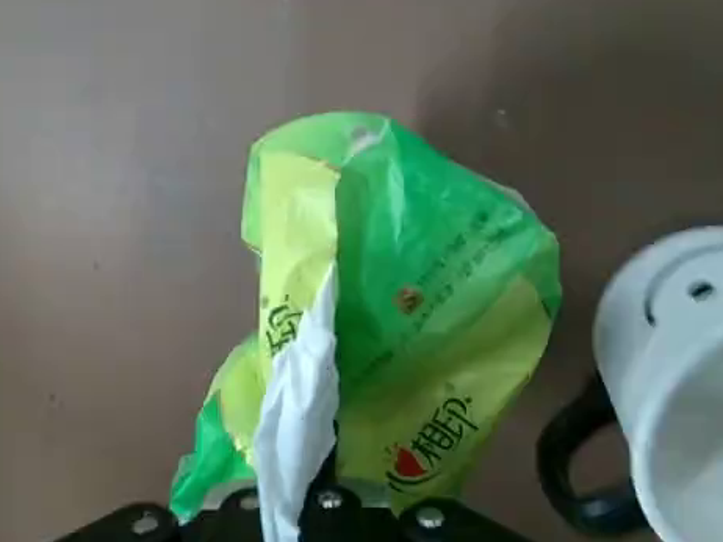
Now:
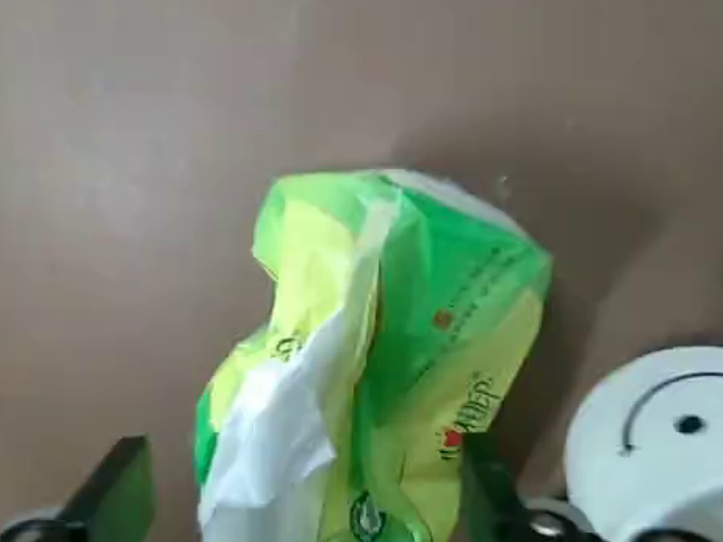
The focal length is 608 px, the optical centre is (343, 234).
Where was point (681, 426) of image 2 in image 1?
[693, 294]
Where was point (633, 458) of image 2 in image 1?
[654, 328]
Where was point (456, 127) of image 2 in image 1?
[452, 70]
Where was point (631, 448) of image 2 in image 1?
[652, 320]
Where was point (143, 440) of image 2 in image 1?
on the gripper
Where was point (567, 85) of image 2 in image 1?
[548, 15]
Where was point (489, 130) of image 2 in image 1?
[482, 68]
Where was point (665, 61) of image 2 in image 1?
out of view
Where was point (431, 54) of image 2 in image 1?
[420, 5]
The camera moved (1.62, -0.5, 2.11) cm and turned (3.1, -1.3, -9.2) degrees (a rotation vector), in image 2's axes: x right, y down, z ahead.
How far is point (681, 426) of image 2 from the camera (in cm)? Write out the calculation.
Same point in image 1: (693, 294)
Lens distortion: small
Corrected for the turn = (693, 294) rotated by (-3.1, 1.3, 9.2) degrees = (698, 386)
Parallax in y = 386 − 426 = -40 px
Pixels from centre = 386 − 234 = 152 px
Depth = (focal length × move down − pixels from centre × move ahead) / parallax = (608 × (-0.5) − 152 × 2.11) / (-40) = (-304 − 320.72) / (-40) = -624.72 / (-40) = 15.6 cm
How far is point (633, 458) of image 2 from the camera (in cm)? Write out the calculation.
Same point in image 1: (654, 328)
Lens distortion: small
Corrected for the turn = (654, 328) rotated by (-3.1, 1.3, 9.2) degrees = (653, 414)
Parallax in y = 414 − 458 = -44 px
Pixels from centre = 414 − 234 = 180 px
Depth = (focal length × move down − pixels from centre × move ahead) / parallax = (608 × (-0.5) − 180 × 2.11) / (-44) = (-304 − 379.8) / (-44) = -683.8 / (-44) = 15.5 cm
